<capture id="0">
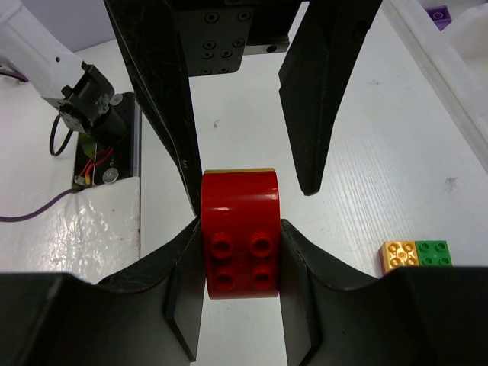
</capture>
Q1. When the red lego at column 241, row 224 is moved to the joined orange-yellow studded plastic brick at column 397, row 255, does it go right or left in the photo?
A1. right

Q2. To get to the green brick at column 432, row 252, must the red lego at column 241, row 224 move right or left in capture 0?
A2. right

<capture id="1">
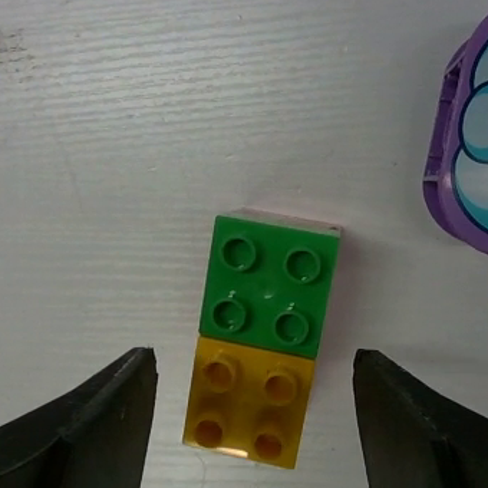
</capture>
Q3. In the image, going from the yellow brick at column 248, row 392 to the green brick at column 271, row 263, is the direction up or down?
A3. up

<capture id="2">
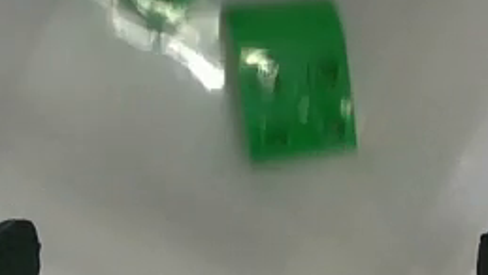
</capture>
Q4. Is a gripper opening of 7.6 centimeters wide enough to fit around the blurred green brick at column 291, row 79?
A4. yes

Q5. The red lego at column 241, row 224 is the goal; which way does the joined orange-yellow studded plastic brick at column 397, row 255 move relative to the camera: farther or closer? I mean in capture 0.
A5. closer

